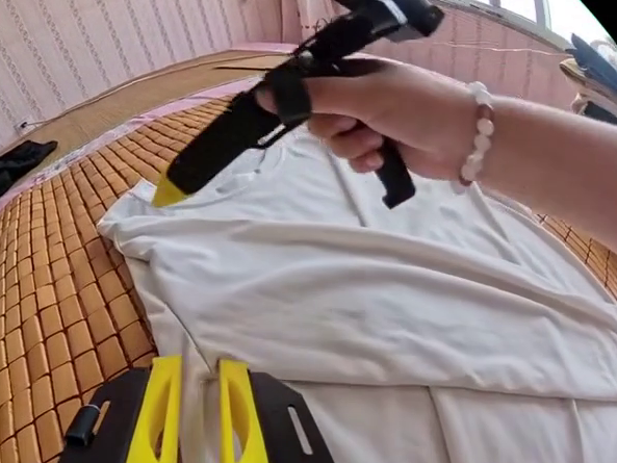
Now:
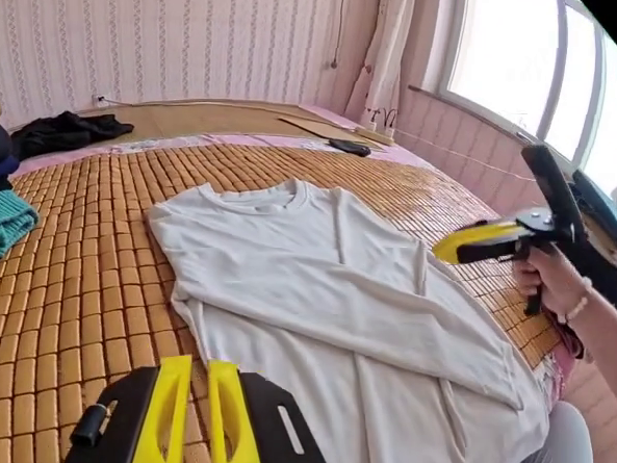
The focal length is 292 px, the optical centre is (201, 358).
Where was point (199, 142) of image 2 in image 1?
[128, 128]
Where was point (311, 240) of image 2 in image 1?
[307, 211]
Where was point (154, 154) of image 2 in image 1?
[79, 166]
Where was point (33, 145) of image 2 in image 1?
out of view
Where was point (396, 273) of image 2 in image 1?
[447, 222]
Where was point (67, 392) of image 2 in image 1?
out of view
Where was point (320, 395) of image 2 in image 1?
out of view
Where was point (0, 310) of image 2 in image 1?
out of view
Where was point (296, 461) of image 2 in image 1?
on the gripper
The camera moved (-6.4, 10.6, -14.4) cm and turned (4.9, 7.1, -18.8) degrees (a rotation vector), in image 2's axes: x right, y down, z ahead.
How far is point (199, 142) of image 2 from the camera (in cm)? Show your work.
Match in image 1: (128, 128)
Lens distortion: too large to triangulate
Estimated depth ≈ 77.9 cm
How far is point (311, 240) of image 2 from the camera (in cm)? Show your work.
Match in image 1: (307, 211)
Lens distortion: too large to triangulate
Estimated depth ≈ 45.4 cm
